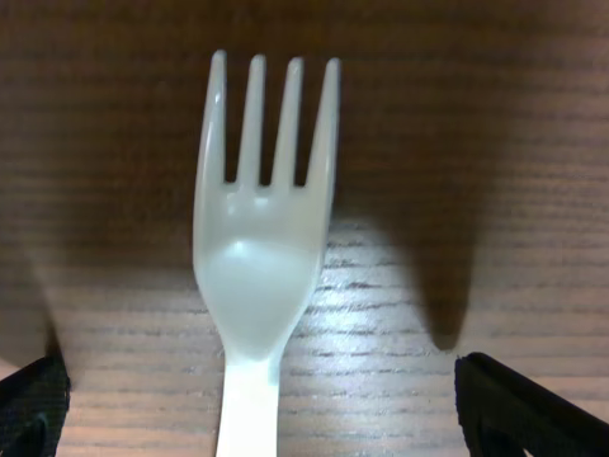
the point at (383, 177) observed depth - 3.2 inches
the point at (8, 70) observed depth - 2.5 inches
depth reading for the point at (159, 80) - 2.7 inches
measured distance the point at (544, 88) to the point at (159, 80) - 2.7 inches
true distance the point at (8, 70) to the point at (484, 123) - 3.3 inches
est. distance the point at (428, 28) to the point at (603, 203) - 2.2 inches
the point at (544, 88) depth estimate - 3.1 inches
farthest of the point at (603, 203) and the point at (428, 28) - the point at (603, 203)
